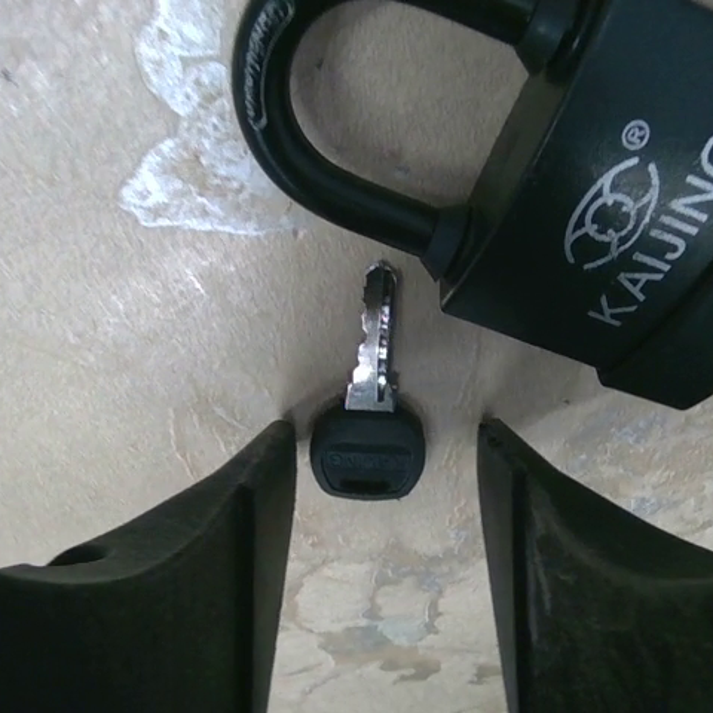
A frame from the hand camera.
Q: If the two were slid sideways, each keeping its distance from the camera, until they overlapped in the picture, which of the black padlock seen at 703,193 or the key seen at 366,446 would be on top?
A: the black padlock
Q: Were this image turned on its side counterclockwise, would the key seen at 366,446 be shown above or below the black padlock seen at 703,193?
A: below
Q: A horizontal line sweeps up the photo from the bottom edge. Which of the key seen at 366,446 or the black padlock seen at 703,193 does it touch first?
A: the key
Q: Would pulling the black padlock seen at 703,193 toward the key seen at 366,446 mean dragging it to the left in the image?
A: yes
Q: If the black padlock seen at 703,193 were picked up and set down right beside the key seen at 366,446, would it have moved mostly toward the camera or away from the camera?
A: away from the camera
